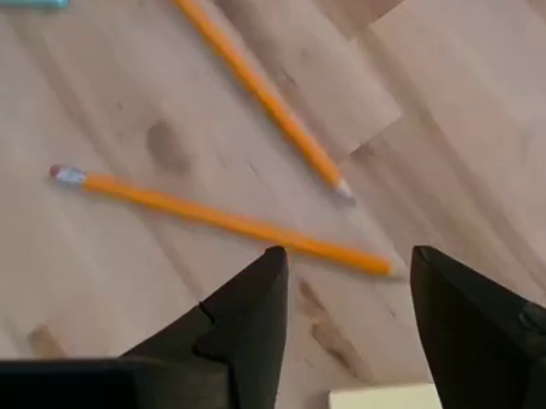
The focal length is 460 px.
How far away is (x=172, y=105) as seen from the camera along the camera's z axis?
243 mm

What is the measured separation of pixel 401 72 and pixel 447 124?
0.04 meters

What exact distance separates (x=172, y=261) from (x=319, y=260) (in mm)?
73

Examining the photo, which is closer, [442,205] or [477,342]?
[477,342]

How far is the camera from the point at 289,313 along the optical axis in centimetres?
22.2

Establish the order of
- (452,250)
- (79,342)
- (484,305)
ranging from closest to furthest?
(484,305), (452,250), (79,342)

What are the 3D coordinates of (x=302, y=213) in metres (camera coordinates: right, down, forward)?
(0.015, 0.004, 0.227)

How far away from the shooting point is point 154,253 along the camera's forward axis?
236 millimetres

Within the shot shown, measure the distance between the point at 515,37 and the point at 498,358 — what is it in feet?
0.69

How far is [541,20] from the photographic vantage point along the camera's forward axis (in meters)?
0.22

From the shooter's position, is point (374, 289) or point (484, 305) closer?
point (484, 305)

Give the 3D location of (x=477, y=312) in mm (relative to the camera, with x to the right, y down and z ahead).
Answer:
(33, 17, 72)

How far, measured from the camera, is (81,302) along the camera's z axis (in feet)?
0.78

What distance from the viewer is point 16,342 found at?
24.1 centimetres

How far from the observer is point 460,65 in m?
0.22

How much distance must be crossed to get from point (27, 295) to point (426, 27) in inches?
9.66

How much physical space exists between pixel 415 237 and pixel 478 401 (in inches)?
5.88

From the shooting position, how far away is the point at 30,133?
25.3cm

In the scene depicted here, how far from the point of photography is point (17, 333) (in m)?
0.24

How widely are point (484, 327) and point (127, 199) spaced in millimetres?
202

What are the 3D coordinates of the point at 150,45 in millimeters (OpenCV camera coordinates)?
(-65, -86, 249)

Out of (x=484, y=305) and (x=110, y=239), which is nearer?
(x=484, y=305)

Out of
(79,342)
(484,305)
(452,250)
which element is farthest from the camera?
(79,342)
